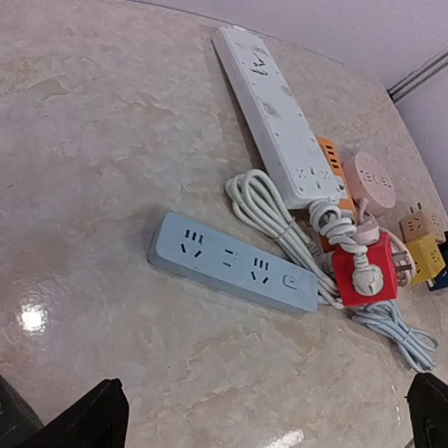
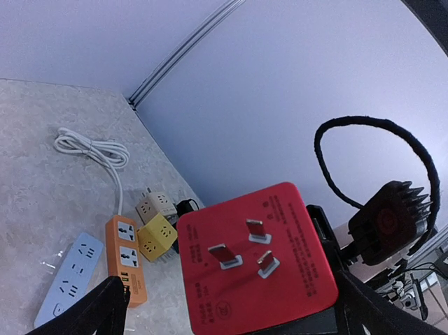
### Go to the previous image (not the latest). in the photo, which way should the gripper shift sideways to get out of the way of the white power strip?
Left

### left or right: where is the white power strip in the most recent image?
Left

